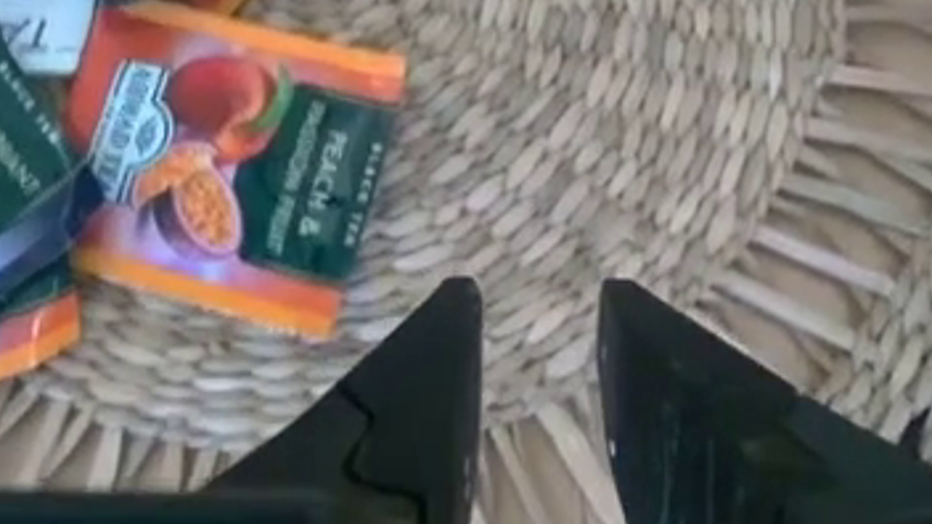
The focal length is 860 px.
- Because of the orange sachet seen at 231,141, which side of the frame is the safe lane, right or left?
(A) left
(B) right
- (B) right
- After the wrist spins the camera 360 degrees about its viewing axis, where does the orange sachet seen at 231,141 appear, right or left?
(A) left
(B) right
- (A) left
